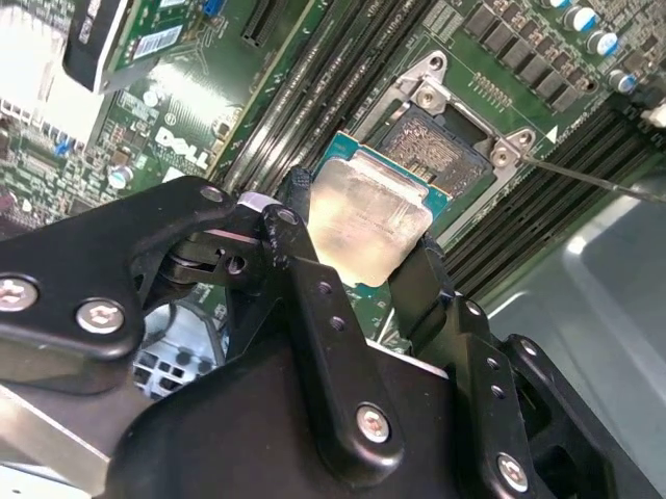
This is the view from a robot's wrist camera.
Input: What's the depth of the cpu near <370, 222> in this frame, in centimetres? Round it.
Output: 14
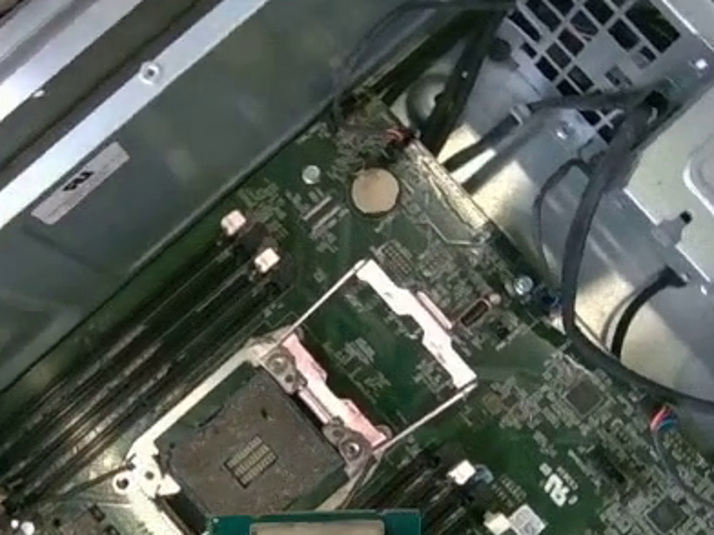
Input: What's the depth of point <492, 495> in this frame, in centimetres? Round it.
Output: 30
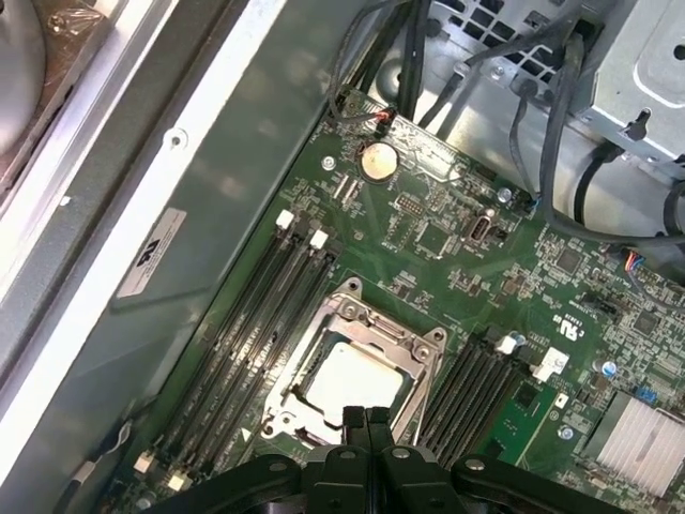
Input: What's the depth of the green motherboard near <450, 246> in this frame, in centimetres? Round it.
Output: 24
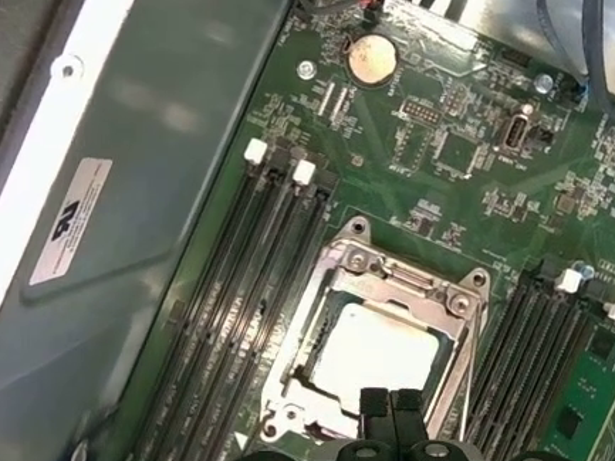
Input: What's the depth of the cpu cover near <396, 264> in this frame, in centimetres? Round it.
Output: 23
